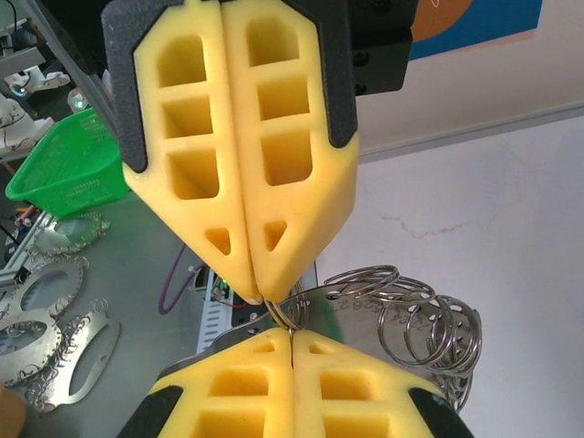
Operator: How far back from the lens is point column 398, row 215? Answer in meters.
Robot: 0.570m
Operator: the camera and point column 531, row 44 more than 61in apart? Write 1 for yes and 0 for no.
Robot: 0
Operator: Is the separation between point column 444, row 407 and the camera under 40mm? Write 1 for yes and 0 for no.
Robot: 0
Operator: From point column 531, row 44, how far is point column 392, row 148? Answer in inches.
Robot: 11.8in
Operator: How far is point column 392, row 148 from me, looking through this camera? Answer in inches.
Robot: 28.2in
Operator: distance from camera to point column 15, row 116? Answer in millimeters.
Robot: 1100mm
